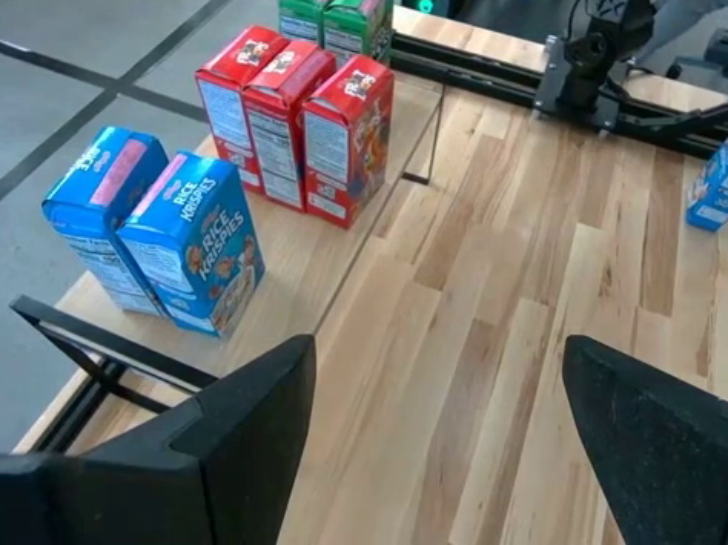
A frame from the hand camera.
is the gripper right of the red box at 300,68 Answer: Yep.
For alignment with the blue rectangular cardboard cereal box at 95,194, what lateral step should the arm take in centimetres? Positive means right. Answer: -19
Can you tell how far the blue rectangular cardboard cereal box at 95,194 is from the camera in centimetres? Answer: 29
In the gripper's frame, what's the up/down move from the current aim to the red box at 300,68 in centimetres? Use signs: + is up. Answer: 7
